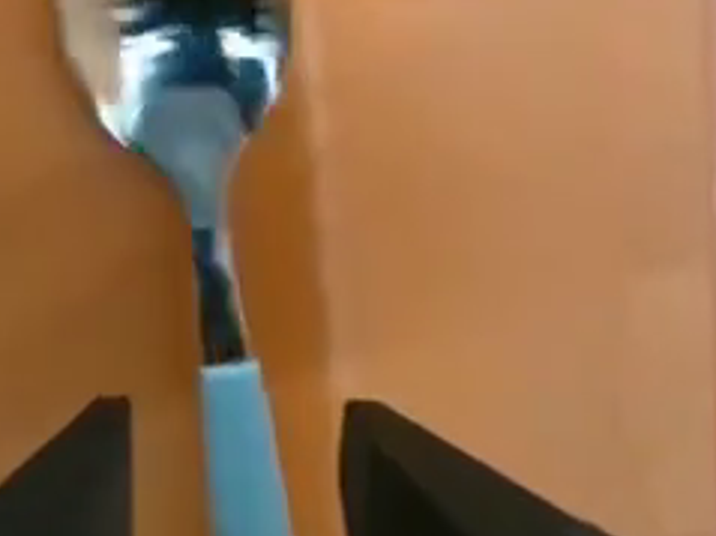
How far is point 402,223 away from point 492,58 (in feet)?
0.088

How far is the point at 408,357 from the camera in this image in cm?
14.8

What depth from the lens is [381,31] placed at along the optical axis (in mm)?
138

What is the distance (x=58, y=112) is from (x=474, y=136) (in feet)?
0.197

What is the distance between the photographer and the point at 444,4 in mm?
142

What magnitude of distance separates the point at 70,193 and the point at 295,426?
0.047 meters

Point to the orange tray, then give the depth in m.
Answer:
[504, 82], 0.147 m

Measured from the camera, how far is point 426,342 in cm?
14.9

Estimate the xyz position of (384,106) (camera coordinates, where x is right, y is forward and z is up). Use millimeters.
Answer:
(3, 140, 23)

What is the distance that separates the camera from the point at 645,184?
159 mm

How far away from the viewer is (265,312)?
0.138m

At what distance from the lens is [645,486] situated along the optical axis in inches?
6.60

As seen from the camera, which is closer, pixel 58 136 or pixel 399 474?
pixel 399 474

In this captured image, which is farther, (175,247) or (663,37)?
(663,37)

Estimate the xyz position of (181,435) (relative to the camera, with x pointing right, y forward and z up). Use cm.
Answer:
(-2.5, 13.5, -2.4)

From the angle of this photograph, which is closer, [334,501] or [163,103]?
[163,103]

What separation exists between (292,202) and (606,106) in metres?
0.051

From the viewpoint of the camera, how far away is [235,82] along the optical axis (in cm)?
11.9
